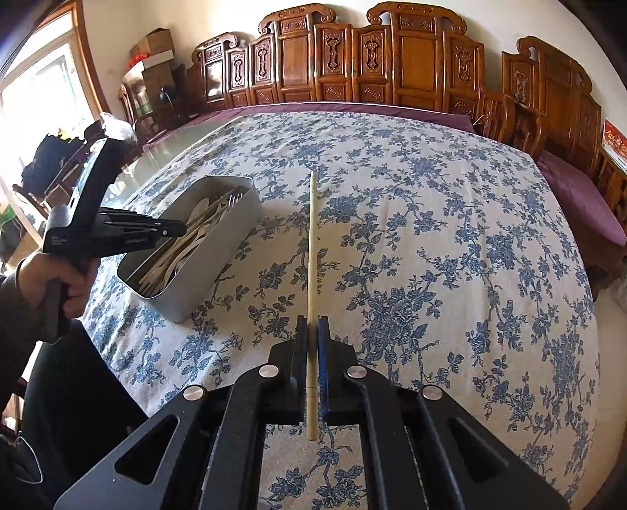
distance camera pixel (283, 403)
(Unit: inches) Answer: About 2.7 inches from the camera.
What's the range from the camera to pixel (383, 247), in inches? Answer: Maybe 10.8 inches.
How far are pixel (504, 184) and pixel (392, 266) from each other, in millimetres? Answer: About 329 millimetres.
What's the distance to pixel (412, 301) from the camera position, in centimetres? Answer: Maybe 22.6 centimetres.
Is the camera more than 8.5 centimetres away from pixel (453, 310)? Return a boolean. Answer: true
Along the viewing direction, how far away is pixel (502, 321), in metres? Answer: Looks like 0.191 metres.
